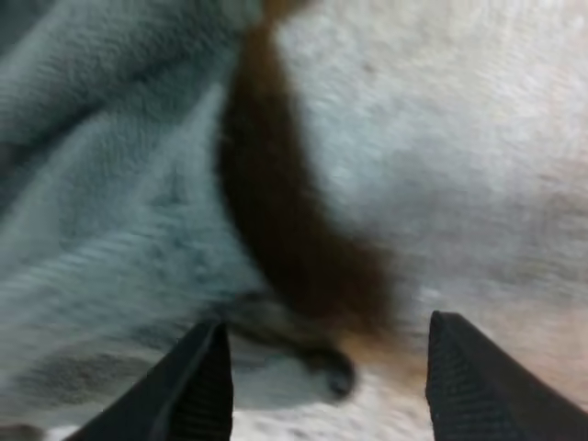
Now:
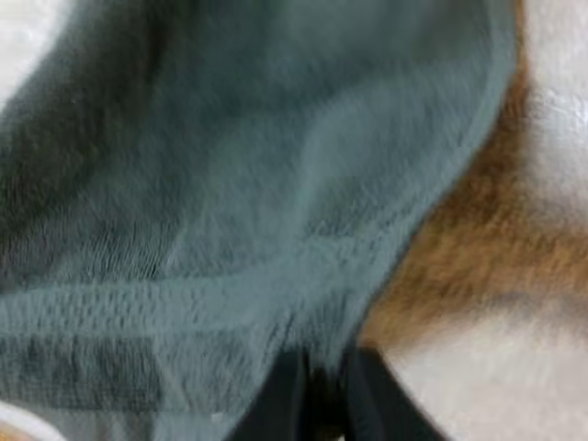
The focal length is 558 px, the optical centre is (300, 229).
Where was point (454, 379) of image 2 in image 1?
out of view
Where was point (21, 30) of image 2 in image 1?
out of view
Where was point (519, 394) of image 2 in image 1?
out of view
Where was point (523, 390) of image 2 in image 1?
out of view
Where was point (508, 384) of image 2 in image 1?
out of view
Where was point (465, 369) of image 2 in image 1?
out of view
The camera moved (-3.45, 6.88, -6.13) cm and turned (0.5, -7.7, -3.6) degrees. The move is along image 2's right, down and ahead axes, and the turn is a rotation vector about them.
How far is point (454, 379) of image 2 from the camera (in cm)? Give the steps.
In image 1: out of view, so can't triangulate
Depth: about 23.3 cm
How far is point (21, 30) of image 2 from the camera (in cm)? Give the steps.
In image 1: out of view, so can't triangulate
Depth: about 37.3 cm
